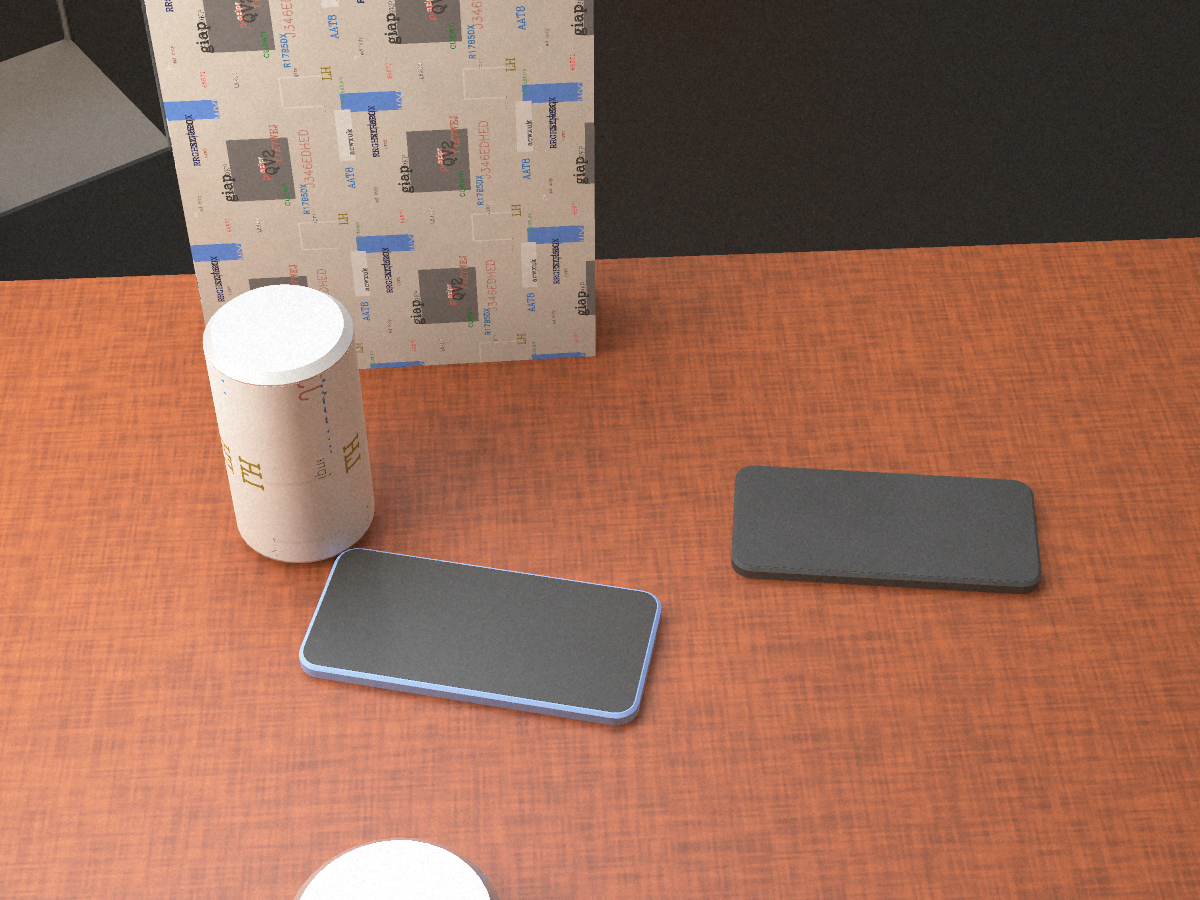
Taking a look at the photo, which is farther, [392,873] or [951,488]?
[951,488]

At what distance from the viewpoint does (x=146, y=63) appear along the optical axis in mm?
2477

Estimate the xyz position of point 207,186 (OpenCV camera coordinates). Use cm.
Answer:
(-18.6, -12.5, 94.7)

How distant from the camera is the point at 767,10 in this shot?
2558mm

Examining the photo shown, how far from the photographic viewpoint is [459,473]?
984 millimetres

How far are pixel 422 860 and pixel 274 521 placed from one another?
0.202 m

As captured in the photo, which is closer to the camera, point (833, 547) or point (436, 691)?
point (436, 691)

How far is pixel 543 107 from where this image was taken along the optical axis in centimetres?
93.1

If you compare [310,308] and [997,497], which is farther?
[997,497]

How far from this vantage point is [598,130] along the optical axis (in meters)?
2.375

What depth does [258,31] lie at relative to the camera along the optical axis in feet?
2.920

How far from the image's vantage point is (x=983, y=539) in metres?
0.941

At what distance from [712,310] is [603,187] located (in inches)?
49.14

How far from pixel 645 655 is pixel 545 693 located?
49 millimetres

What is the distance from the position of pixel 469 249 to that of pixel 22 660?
0.947ft

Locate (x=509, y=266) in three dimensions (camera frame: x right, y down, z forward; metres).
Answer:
(-0.045, -0.091, 0.996)

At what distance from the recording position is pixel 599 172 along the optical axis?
231.7 centimetres
